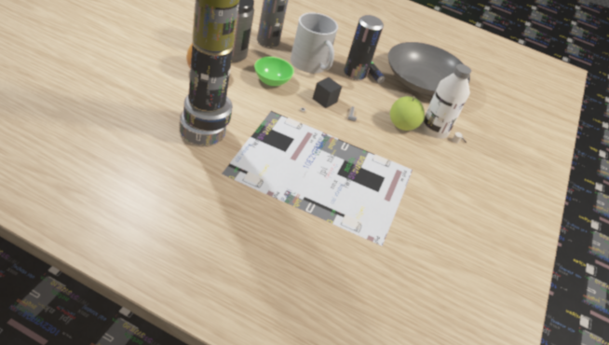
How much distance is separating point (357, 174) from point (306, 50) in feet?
1.054

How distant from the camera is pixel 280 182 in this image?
99.3 cm

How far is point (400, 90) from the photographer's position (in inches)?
49.99

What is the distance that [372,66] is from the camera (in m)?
1.279

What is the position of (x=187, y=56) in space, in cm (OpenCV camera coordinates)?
(-23.1, -22.9, 112.4)

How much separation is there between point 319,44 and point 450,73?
33.4cm

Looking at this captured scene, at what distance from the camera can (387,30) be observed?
4.758 feet

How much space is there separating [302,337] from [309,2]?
3.123ft

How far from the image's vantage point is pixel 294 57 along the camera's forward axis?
4.078 feet

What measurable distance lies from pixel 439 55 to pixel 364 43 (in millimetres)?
248

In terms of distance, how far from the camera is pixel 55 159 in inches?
36.36

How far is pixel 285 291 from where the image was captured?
837 mm

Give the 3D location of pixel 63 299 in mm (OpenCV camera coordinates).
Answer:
(-633, 335, 1478)

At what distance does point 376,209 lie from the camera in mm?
995

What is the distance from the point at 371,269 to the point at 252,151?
0.305 meters

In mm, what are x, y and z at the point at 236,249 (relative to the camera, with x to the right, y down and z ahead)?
(-104, 118, 872)

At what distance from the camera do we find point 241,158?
39.94 inches
